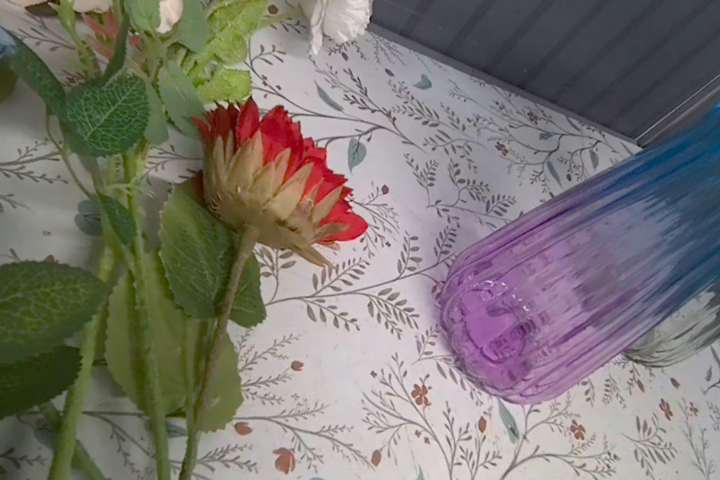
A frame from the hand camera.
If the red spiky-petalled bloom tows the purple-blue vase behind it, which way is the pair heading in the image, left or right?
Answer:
Left.
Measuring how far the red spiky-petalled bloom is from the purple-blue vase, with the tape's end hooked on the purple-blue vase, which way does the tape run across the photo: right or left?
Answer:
Left.
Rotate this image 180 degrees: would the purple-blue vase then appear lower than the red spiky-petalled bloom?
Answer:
No.
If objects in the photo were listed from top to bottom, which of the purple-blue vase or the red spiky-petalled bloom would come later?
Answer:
The purple-blue vase.
